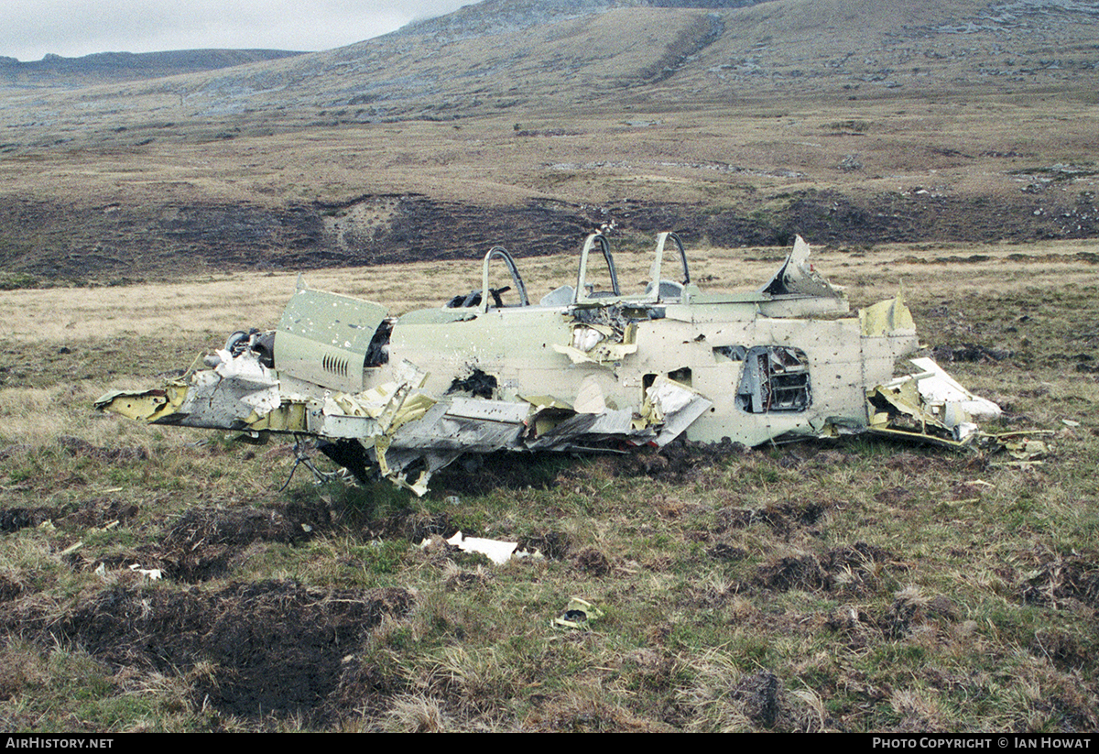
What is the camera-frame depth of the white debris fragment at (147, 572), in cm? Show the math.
Opposite edges: (128, 568), (163, 576)
Actual size across the view ≈ 25.2 cm
Size in the image = sqrt((163 - 128)^2 + (576 - 568)^2) = 36 px
Focal length ≈ 740 px
Depth = focal length * actual size / size in the image = 740 * 25.2 / 36 = 518.0 cm
